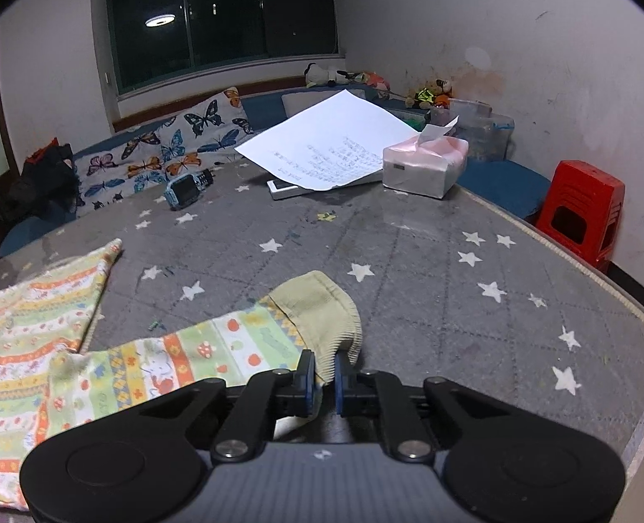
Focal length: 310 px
Distance (pixel (x=333, y=427), pixel (x=519, y=370)) (mm) ... 122
foreground pick, pixel (x=455, y=191) vs pixel (x=261, y=59) ... pixel (x=455, y=191)
distance camera to pixel (x=251, y=24) (mm) ... 2156
farther from viewpoint pixel (x=333, y=427) vs pixel (x=274, y=39) ... pixel (x=274, y=39)
depth at pixel (x=519, y=370) (mm) ... 160
sensor-to-pixel (x=513, y=393) distance (mm) ... 147
pixel (x=261, y=59) / pixel (x=274, y=39) distance (mm) ... 242
